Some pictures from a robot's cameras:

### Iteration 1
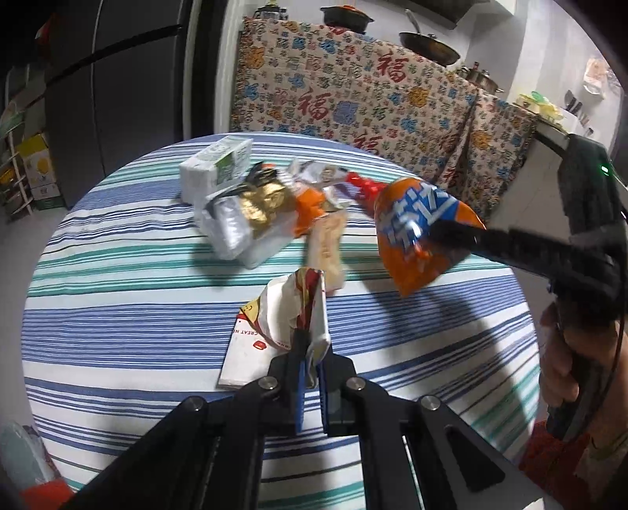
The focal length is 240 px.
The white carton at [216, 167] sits twenty-one centimetres from the camera.
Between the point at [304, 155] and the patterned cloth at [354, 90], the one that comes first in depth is the point at [304, 155].

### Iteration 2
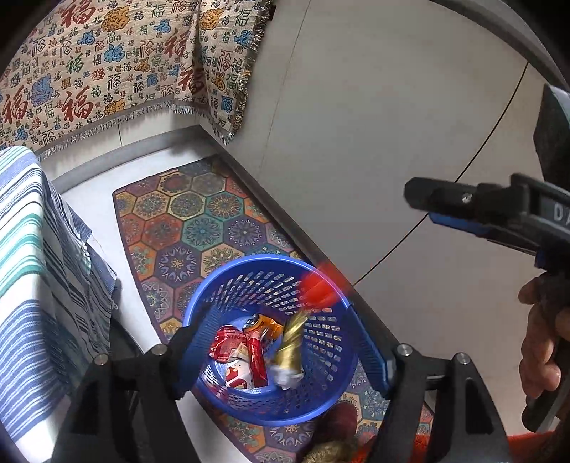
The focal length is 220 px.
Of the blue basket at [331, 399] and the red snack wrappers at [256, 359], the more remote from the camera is the red snack wrappers.
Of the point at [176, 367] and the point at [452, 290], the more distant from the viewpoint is the point at [452, 290].
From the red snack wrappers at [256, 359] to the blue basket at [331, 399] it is twenty-three centimetres.
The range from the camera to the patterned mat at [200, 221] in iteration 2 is sixty-four centimetres.
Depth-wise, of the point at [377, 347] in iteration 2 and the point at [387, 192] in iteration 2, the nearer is the point at [377, 347] in iteration 2.
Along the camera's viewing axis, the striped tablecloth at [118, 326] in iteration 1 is thirteen centimetres out.
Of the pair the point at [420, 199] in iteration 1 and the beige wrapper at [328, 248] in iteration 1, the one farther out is the beige wrapper at [328, 248] in iteration 1.
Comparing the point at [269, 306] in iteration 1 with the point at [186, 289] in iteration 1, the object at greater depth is the point at [186, 289] in iteration 1.
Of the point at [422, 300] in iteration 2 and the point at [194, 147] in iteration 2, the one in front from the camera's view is the point at [422, 300] in iteration 2.
